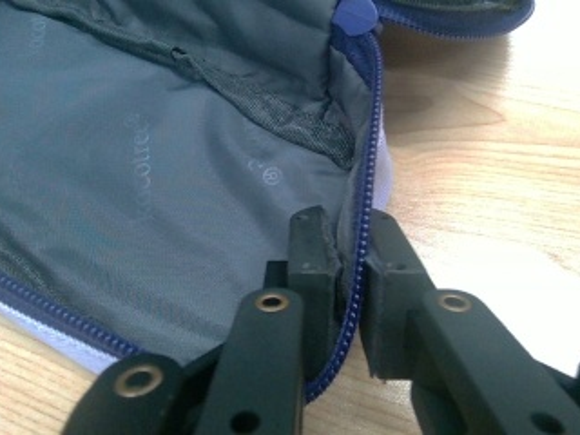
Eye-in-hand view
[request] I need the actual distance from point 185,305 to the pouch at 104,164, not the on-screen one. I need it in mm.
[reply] 59 mm
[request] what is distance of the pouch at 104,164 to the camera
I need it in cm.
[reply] 12.7 cm
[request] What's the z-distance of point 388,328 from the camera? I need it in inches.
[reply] 2.9 in
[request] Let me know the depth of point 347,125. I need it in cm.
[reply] 11.6 cm
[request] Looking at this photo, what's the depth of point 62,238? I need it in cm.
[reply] 11.2 cm
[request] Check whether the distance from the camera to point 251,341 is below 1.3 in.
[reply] no
